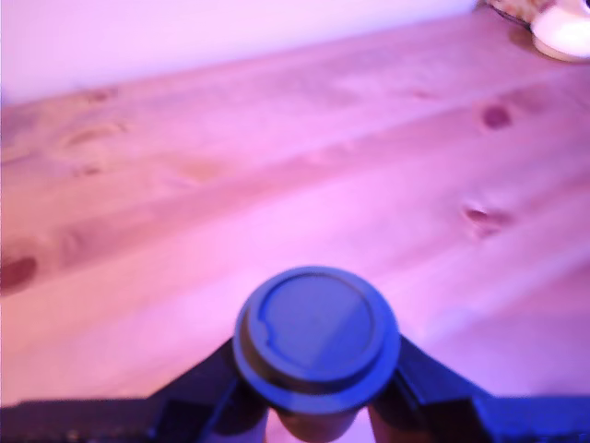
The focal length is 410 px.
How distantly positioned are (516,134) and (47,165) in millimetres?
393

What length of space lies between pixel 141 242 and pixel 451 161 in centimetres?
24.6

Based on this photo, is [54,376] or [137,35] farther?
[137,35]

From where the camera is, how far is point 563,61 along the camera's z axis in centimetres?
46.4

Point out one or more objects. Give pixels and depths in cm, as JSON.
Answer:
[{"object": "bare wooden table", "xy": [277, 185], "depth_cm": 31.8}, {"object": "coffee capsule", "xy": [317, 337], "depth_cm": 8.0}]

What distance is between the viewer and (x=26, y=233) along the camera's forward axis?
0.28 m

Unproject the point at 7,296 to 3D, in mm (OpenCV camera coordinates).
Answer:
(-172, 42, 248)

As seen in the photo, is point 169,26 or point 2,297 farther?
point 169,26

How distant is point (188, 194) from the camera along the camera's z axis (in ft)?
1.02

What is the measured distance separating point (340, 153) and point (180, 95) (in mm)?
174

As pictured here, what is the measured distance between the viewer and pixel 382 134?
36.6 centimetres

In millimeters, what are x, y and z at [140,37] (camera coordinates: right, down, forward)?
(-150, -179, 399)

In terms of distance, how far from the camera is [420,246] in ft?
0.92

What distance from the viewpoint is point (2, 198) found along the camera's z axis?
11.94 inches

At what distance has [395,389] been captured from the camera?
85mm

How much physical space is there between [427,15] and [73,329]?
0.53 metres

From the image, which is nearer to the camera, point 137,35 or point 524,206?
point 524,206

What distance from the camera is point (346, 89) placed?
1.368ft
